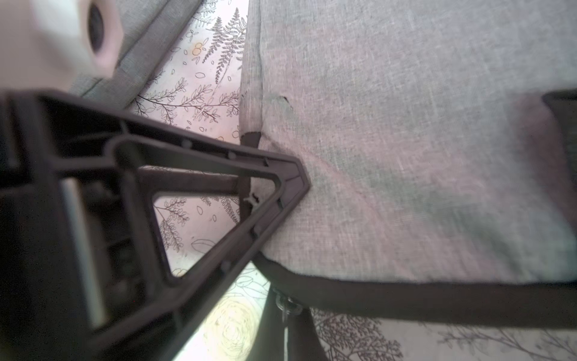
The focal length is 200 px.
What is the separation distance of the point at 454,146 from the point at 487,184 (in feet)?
0.055

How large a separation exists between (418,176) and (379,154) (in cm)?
1.8

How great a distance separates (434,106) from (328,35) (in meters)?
0.075

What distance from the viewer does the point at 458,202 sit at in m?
0.073

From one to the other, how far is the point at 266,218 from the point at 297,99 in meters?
0.069

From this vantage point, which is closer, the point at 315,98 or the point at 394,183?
the point at 394,183

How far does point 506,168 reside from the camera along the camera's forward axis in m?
0.073

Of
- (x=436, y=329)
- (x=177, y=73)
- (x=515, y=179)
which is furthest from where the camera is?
(x=177, y=73)

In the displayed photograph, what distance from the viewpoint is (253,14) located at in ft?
0.545

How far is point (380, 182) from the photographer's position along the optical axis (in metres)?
0.086

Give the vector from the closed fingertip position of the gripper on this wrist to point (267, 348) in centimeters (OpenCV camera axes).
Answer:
(-0.6, -0.4, -3.5)

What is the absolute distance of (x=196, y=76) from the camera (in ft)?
0.590

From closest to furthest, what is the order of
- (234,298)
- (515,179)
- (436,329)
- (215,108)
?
(515,179) < (436,329) < (234,298) < (215,108)

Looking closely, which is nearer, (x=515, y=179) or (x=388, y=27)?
(x=515, y=179)

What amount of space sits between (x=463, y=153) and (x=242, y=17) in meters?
0.202

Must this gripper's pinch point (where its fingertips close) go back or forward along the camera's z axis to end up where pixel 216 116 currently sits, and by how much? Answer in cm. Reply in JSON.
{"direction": "forward", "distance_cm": 6.8}

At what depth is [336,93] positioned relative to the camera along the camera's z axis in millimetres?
108

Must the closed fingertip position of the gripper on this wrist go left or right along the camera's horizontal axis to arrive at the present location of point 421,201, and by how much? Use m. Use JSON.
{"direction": "right", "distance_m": 0.052}

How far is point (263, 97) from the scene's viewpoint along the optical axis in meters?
0.127

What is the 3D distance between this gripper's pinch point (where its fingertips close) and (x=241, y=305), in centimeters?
4.4

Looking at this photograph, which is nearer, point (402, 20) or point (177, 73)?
point (402, 20)

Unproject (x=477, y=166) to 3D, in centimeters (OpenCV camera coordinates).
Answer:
(7.2, -0.4, 7.6)

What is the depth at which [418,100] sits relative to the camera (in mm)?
91

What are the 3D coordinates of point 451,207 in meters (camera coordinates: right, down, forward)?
(0.061, 0.010, 0.074)

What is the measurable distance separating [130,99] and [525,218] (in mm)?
262

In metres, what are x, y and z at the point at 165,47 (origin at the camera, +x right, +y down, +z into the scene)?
(-0.112, -0.114, 0.188)

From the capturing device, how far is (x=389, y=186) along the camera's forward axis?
8.4cm
